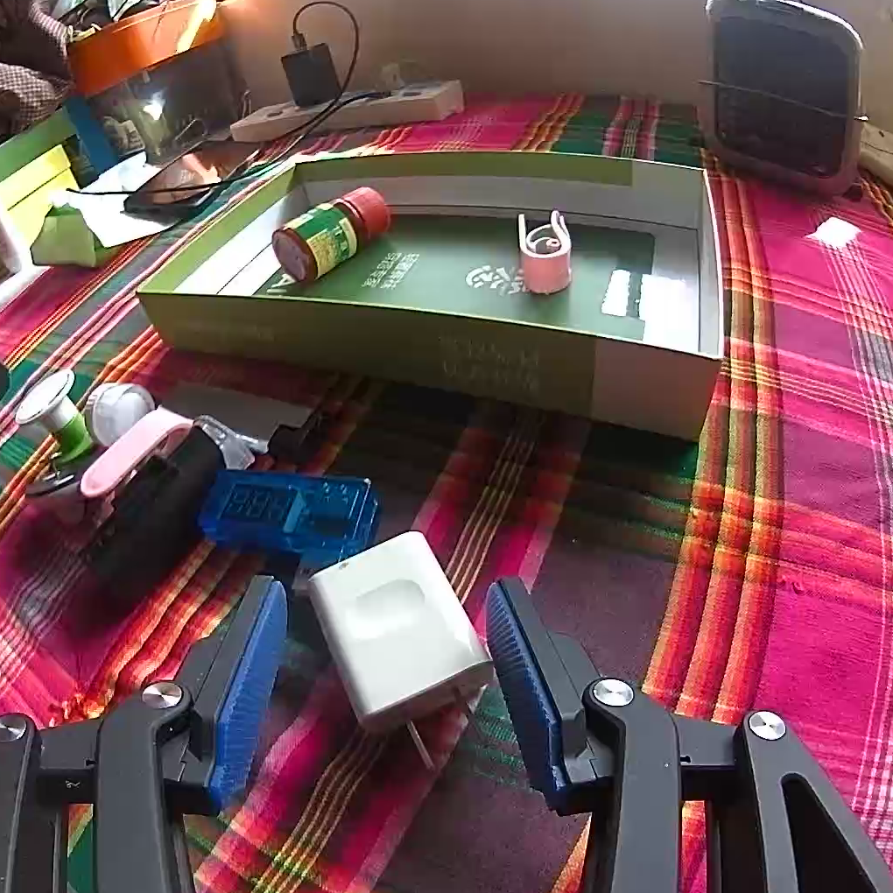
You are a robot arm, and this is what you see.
In a swap of the pink clip and the green spool, is the pink clip's trip across the image toward the left or right?
left
Is pulling the pink clip to the right in the photo a way to move it away from the white charger?
yes
Under the convention that brightness falls off with distance from the lens in a depth image, which object shows up more dimly, the power strip or the white charger?
the power strip
Comparing closeness to the camera, which of these claims is accurate: the green spool is nearer or the power strip is nearer?
the green spool is nearer
To push the green spool toward the blue display module, which side of the green spool does my hand go on, left or right, from the camera's view?
left
Does dragging the blue display module leftward take it away from the middle of the image?
yes
